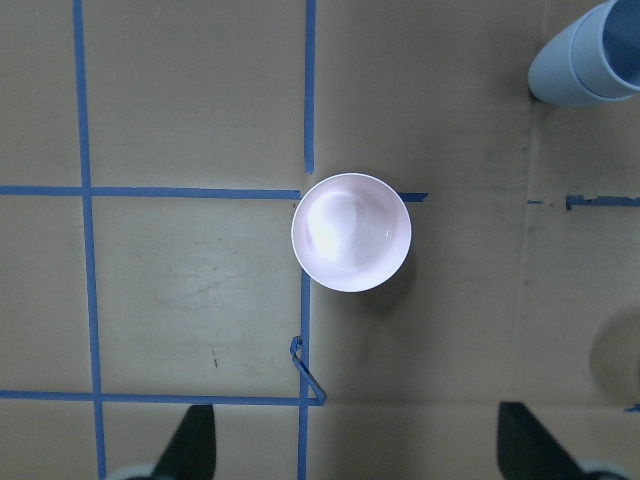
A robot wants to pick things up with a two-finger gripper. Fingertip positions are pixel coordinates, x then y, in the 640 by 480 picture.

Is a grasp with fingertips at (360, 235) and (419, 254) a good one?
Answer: Yes

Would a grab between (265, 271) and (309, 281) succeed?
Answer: No

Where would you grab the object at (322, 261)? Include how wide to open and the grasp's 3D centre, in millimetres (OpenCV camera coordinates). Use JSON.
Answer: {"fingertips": [[361, 227], [419, 231]], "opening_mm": 62, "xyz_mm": [69, -10, 488]}

